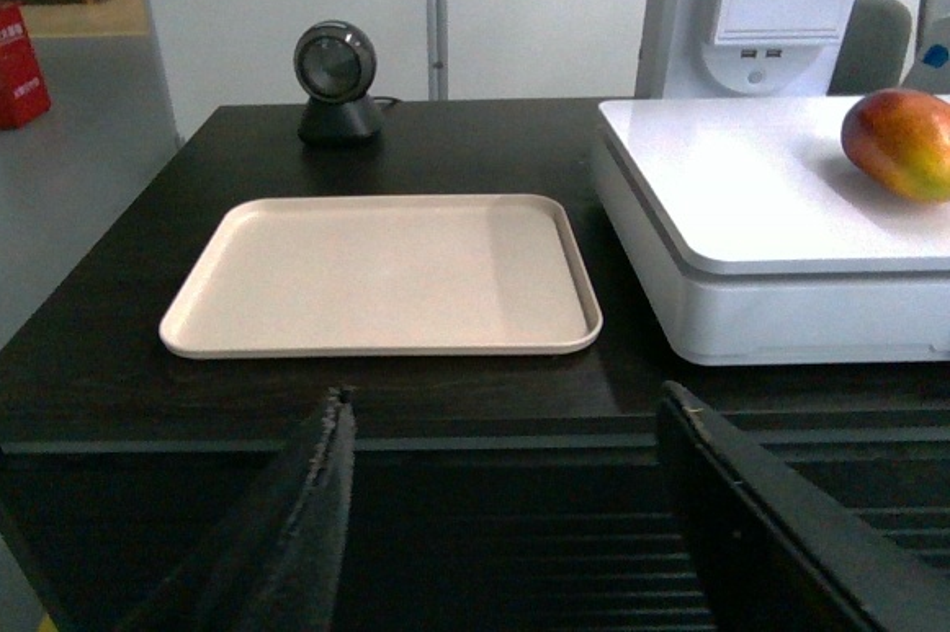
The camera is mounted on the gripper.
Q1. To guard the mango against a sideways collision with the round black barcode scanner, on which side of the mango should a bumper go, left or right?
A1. left

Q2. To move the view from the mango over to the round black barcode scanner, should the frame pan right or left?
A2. left

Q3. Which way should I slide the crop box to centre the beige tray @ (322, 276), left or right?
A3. left

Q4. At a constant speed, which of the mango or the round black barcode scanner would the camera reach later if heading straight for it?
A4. the round black barcode scanner

